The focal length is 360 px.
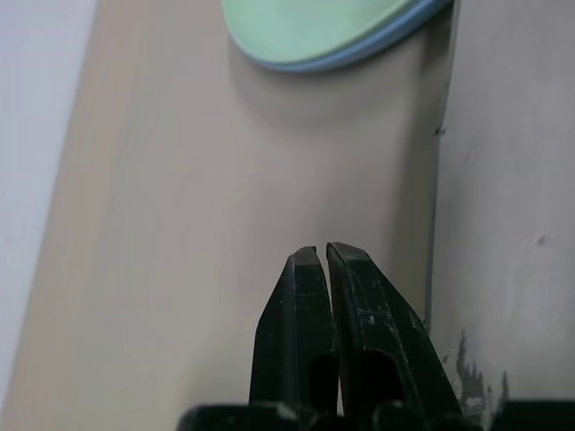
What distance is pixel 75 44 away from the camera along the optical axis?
1.530 ft

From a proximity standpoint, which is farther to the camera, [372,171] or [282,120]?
[282,120]

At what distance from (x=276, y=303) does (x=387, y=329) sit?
0.022 meters

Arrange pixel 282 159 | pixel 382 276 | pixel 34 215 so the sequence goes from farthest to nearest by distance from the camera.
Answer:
1. pixel 34 215
2. pixel 282 159
3. pixel 382 276

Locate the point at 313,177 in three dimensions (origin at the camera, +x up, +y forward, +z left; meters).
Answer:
(0.021, 0.177, -0.013)

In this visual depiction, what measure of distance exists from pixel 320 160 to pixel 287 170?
0.021m

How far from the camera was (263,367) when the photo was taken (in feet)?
0.200

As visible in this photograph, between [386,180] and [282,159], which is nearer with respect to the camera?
[386,180]

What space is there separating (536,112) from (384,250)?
0.240 ft

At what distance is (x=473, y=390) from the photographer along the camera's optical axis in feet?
0.258

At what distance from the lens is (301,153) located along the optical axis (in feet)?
0.604

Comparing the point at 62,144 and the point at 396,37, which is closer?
the point at 396,37

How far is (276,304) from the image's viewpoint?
72mm

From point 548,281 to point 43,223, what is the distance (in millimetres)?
545

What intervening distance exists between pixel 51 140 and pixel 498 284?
1.758 feet

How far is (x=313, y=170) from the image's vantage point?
0.582 feet

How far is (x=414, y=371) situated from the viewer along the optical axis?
0.194ft

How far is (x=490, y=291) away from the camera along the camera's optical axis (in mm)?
88

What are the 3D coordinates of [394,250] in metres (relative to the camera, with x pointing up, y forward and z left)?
(-0.013, 0.144, -0.044)

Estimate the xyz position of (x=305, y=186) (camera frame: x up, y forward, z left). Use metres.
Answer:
(0.016, 0.179, -0.010)

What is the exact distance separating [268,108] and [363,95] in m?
0.065

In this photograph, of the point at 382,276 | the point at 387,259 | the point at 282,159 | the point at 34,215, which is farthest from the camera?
the point at 34,215

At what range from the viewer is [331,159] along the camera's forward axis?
0.561ft
